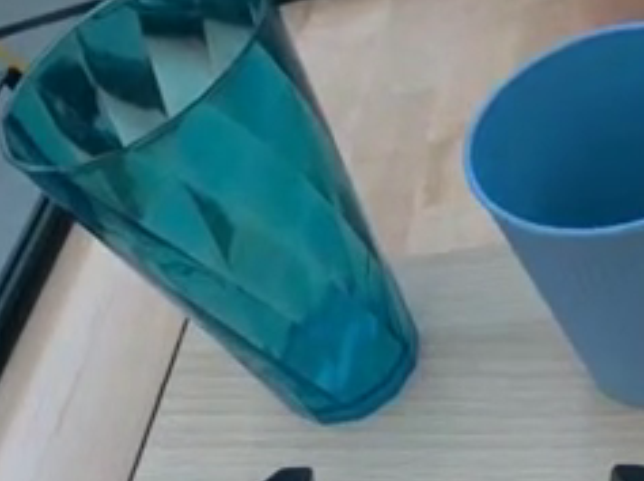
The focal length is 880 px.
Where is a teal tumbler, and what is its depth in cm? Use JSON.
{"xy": [169, 137], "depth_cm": 22.6}
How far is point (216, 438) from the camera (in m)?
0.371
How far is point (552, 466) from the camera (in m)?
0.304
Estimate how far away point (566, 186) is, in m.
0.285
